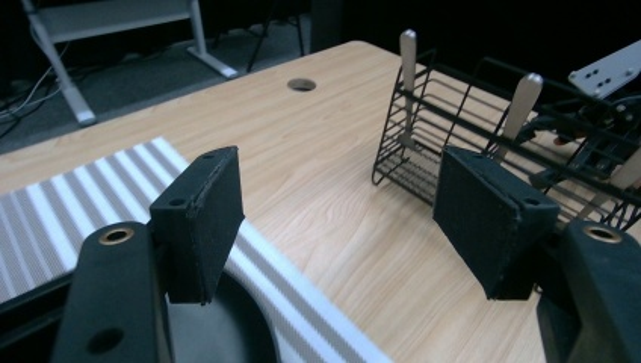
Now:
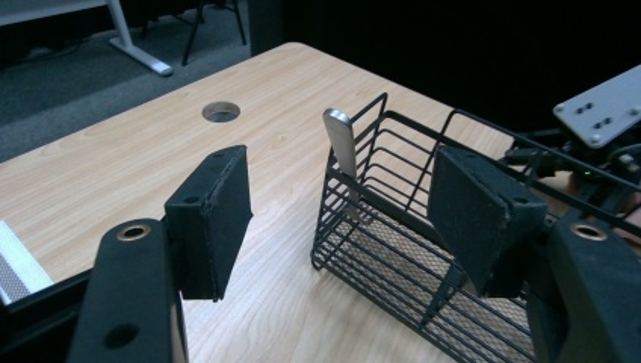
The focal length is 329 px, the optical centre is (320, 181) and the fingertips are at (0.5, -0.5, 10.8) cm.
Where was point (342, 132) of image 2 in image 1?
[411, 46]
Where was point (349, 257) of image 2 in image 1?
[407, 171]
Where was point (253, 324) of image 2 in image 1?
[329, 209]
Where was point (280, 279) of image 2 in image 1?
[348, 187]
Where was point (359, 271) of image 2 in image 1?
[415, 180]
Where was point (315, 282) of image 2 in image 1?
[373, 192]
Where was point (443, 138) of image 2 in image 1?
[474, 82]
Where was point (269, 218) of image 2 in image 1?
[338, 153]
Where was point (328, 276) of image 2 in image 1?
[385, 188]
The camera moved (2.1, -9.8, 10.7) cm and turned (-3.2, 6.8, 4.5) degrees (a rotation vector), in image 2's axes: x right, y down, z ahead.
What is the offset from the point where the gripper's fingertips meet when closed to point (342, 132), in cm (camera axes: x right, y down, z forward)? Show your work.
Match in image 1: (411, 46)
Lens distortion: small
Corrected for the turn = (411, 46) rotated by (3.2, -6.8, -4.5) degrees = (360, 22)
Shift in y = 22 - 132 = -110 px
Pixels from centre = 22 - 181 = -159 px
Depth = (focal length * move down - pixels from centre * move ahead) / shift = (329 * (-9.8) - (-159) * 10.7) / (-110) = (-3224.2 - (-1701.3)) / (-110) = -1522.9 / (-110) = 13.8 cm
Right of the camera = (x - centre x) * depth / focal length = (342 - 320) * 13.8 / 329 = 0.9 cm
Down from the camera = (y - centre y) * depth / focal length = (132 - 181) * 13.8 / 329 = -2.1 cm
Offset = (right, down, depth) - fingertips = (0.9, -2.1, 13.8) - (0.5, -0.5, 10.8) = (0.4, -1.6, 3.0) cm
Would the fingertips close on that exact spot? no
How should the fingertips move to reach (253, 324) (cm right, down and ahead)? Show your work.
Match in image 1: (329, 209)
Lens distortion: small
Corrected for the turn = (329, 209) rotated by (3.2, -6.8, -4.5) degrees = (291, 191)
Shift in y = 191 - 324 = -133 px
Pixels from centre = 191 - 181 = 10 px
Depth = (focal length * move down - pixels from centre * move ahead) / shift = (329 * (-9.8) - 10 * 10.7) / (-133) = (-3224.2 - 107) / (-133) = -3331.2 / (-133) = 25.0 cm
Right of the camera = (x - centre x) * depth / focal length = (253 - 320) * 25.0 / 329 = -5.1 cm
Down from the camera = (y - centre y) * depth / focal length = (324 - 181) * 25.0 / 329 = 10.9 cm
Offset = (right, down, depth) - fingertips = (-5.1, 10.9, 25.0) - (0.5, -0.5, 10.8) = (-5.6, 11.4, 14.2) cm
Would the fingertips close on that exact spot? no
